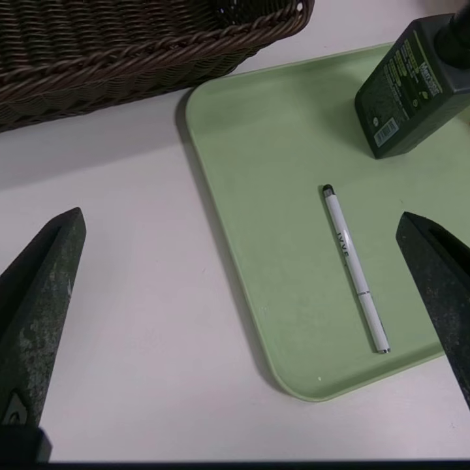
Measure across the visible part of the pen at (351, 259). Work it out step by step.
Actual span ≈ 13.9 cm
Opposite edges: (325, 184), (384, 353)
Span in the image = √((384 − 325)² + (353 − 184)²) = 179 px
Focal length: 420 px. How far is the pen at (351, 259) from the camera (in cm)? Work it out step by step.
Distance = focal length × actual span / span in the image = 420 × 13.9 / 179 = 32.6 cm
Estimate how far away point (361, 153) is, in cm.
36.6
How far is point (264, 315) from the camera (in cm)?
31.9
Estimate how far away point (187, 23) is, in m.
0.38
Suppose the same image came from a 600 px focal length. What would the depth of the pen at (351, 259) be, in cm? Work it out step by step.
Distance = focal length × actual span / span in the image = 600 × 13.9 / 179 = 46.6 cm
